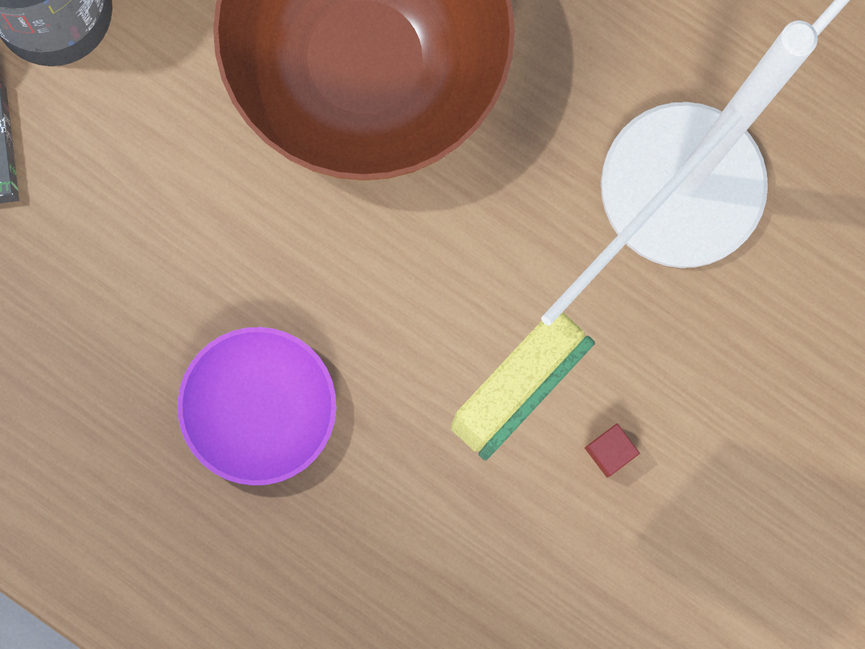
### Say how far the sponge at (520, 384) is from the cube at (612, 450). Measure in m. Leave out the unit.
0.30

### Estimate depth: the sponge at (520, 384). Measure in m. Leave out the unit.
1.11

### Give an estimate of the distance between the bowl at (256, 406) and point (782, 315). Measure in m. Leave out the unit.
0.34

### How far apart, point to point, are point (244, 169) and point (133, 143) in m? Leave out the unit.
0.07

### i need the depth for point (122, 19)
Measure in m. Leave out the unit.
1.45

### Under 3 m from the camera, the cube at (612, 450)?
yes

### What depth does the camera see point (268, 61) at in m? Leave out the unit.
1.43

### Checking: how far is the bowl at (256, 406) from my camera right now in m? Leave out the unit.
1.42

